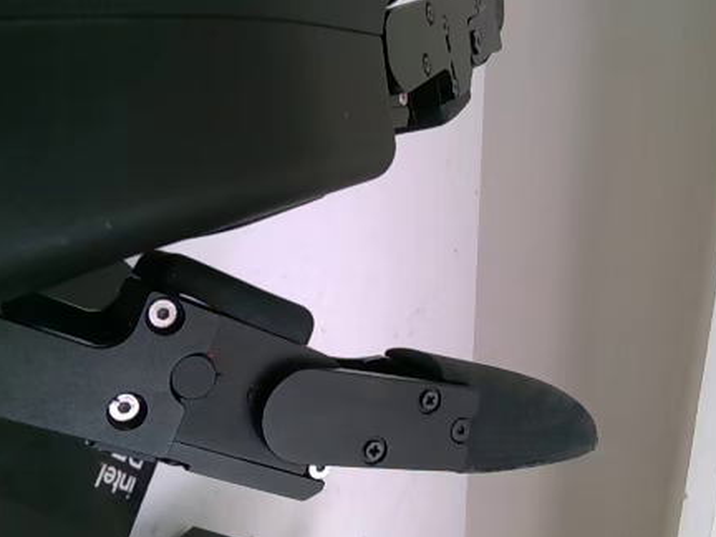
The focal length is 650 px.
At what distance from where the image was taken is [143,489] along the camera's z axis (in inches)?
6.29

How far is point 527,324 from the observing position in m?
0.52

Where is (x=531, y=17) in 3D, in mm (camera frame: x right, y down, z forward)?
(123, -179, 479)

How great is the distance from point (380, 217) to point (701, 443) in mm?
268

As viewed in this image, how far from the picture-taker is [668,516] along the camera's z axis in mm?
476

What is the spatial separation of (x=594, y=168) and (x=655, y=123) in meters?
0.05

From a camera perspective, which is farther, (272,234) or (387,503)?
(387,503)

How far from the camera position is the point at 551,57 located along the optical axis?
0.48 meters

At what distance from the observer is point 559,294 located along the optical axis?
0.50 meters

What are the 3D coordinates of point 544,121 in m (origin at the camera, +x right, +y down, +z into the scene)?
(0.136, -0.107, 0.487)

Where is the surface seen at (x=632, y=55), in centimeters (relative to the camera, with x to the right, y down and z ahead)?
(18.3, -14.2, 44.8)

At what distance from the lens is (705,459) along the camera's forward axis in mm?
431

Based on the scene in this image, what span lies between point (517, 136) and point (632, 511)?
0.982 feet

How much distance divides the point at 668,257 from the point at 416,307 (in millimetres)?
180

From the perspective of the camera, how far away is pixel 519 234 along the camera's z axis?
0.51 metres

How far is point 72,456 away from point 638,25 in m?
0.44

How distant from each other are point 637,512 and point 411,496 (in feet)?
0.59

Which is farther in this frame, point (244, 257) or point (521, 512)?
point (521, 512)

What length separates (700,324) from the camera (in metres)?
0.45

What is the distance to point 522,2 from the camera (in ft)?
1.58
